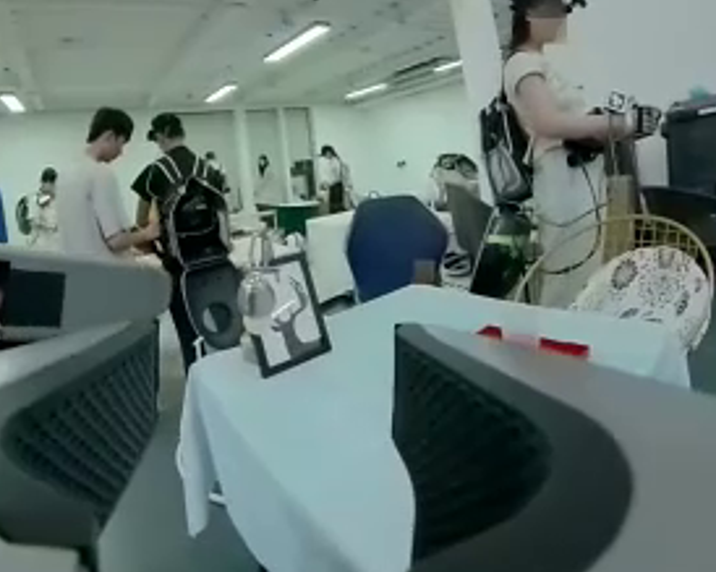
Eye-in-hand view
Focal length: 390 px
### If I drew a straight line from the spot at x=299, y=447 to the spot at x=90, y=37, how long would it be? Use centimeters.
~413.8 centimeters

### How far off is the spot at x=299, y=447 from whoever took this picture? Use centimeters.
~53.4 centimeters

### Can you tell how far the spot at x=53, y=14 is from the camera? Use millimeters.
~2080 millimeters

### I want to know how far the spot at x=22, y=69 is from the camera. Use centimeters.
~287.0 centimeters

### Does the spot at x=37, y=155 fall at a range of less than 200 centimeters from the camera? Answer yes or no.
no

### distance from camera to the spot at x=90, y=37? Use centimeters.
~270.9 centimeters

